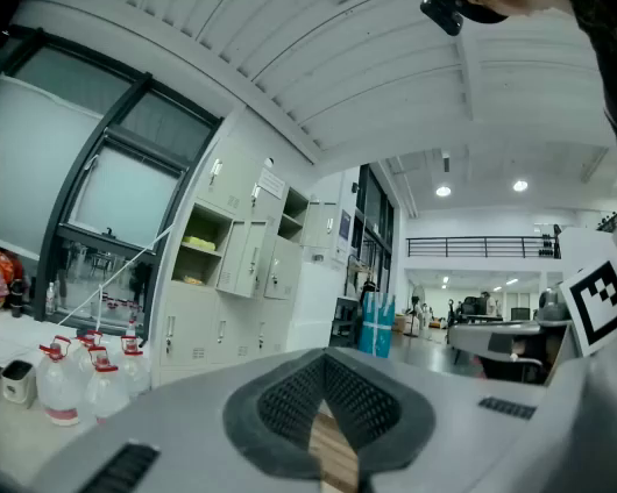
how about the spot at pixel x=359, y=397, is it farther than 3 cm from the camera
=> yes
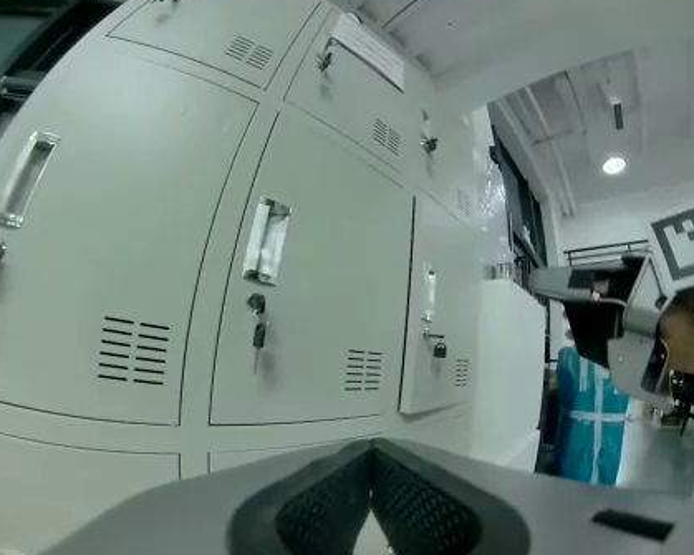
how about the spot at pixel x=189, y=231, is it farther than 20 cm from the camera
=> yes
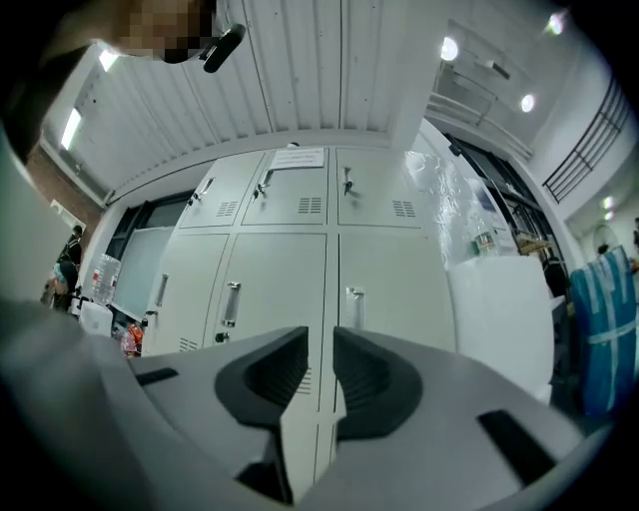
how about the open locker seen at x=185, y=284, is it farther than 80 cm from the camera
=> no
